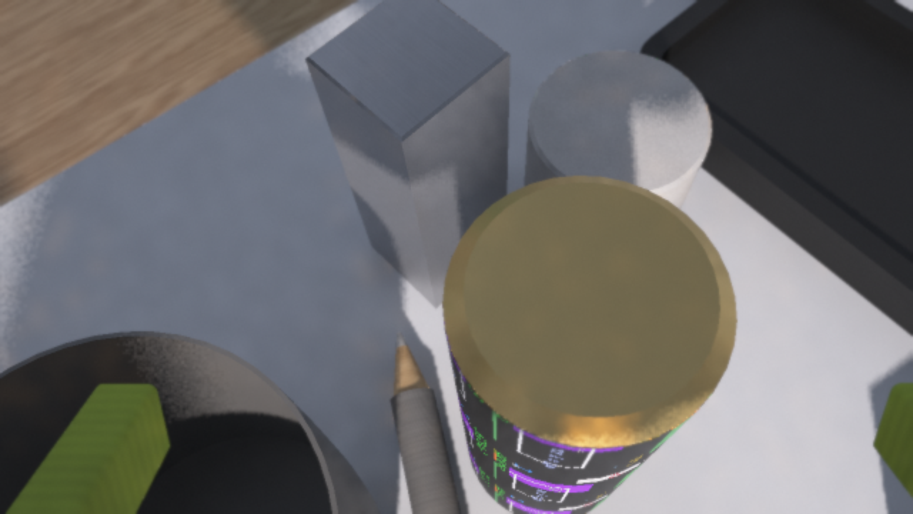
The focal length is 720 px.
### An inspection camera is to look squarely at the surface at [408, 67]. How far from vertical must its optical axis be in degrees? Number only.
0

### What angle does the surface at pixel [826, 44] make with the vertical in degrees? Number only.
90

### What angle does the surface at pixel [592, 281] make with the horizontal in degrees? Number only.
0

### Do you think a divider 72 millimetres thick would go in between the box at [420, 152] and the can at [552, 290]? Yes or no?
no

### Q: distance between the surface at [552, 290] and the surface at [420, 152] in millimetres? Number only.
69

